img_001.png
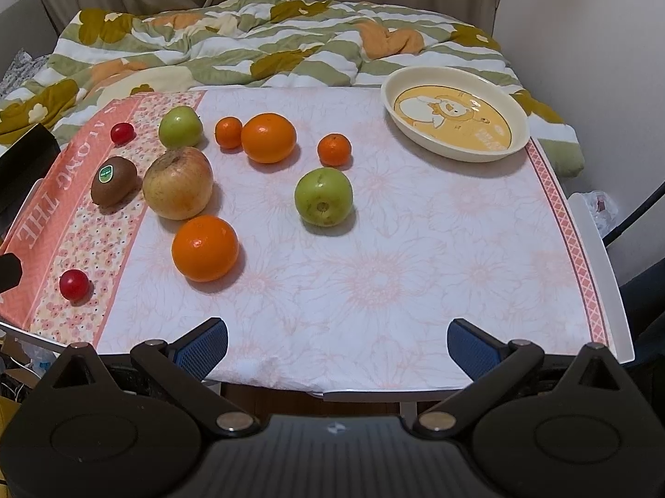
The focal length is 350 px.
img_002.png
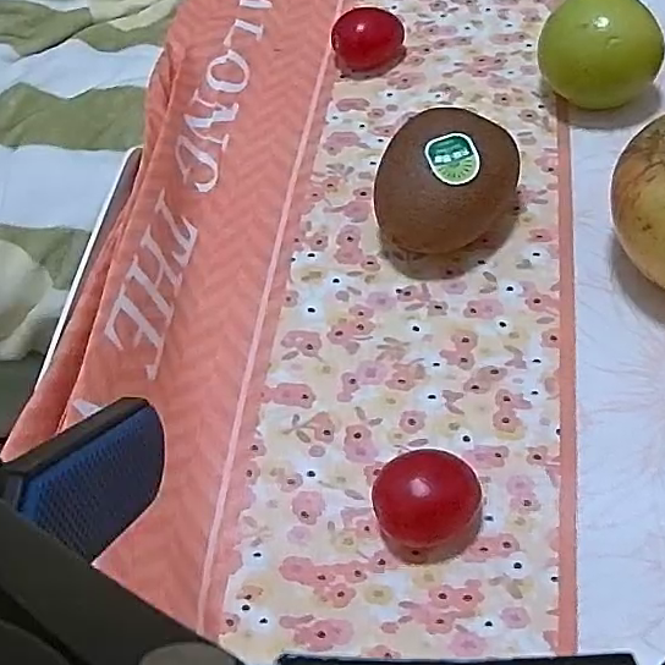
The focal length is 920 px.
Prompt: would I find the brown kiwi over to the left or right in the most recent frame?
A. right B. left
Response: A

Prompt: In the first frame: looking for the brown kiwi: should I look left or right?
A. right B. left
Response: B

